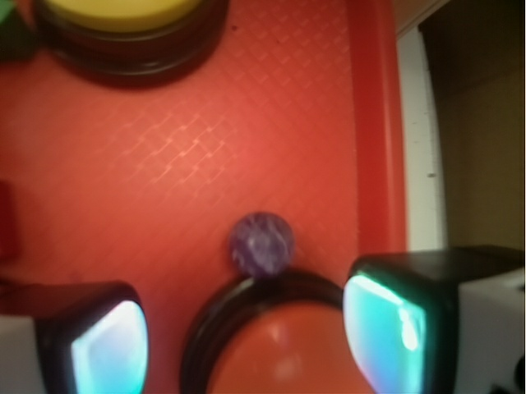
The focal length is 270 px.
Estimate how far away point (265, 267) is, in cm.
9.8
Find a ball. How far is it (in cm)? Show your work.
Location: (260, 243)
Edge pixels: (229, 245), (294, 245)
Size in pixels = 294 − 229 = 65 px
Actual size ≈ 2.4 cm
Distance = focal length × actual size / size in pixels = 270 × 2.4 / 65 = 10.0 cm
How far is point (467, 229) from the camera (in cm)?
14.7
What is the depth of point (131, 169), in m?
0.12
